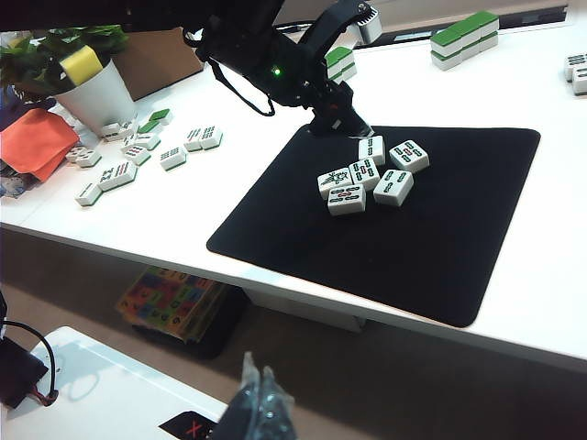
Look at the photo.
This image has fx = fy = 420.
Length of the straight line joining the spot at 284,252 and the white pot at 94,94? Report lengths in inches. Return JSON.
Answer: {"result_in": 26.7}
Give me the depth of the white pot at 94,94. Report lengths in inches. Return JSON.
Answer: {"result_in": 36.7}
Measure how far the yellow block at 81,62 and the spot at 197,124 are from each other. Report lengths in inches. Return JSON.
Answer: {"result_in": 11.2}
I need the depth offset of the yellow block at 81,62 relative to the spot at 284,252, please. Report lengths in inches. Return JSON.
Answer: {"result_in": 14.7}
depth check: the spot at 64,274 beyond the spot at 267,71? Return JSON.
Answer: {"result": true}
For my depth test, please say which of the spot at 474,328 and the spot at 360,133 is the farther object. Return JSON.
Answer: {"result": "spot at 360,133"}
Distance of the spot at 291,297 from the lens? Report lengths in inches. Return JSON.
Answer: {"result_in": 19.5}
